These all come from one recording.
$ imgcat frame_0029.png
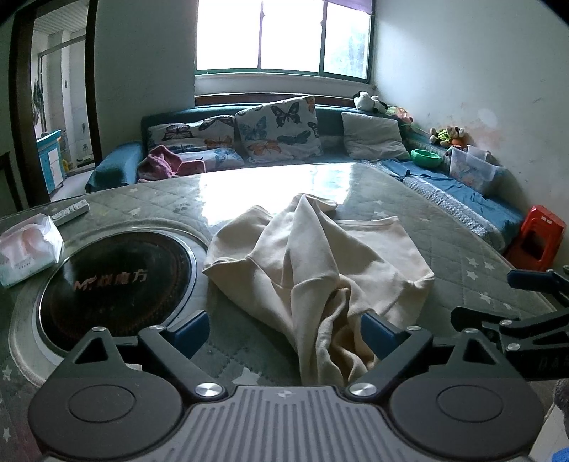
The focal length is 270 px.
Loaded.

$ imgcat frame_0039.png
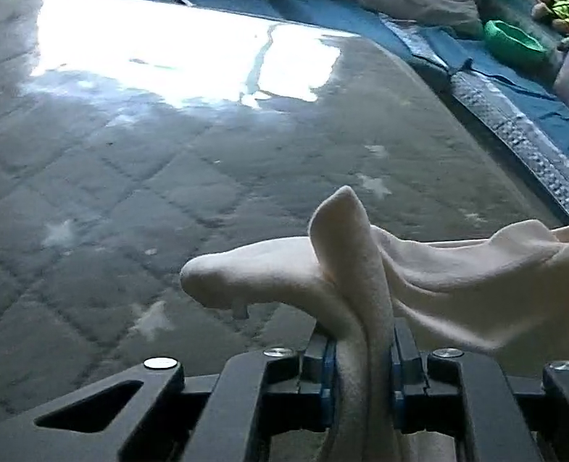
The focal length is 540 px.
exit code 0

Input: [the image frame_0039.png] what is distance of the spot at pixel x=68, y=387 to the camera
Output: Around 205 mm.
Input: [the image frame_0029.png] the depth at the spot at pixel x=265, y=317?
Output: Around 231 mm.
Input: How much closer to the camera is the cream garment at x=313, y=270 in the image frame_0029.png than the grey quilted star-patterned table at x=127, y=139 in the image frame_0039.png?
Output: 114 mm.
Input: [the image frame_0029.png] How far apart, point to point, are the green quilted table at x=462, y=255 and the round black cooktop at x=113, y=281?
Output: Around 479 mm.
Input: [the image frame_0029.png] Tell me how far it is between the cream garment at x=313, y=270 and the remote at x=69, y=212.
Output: Around 451 mm.
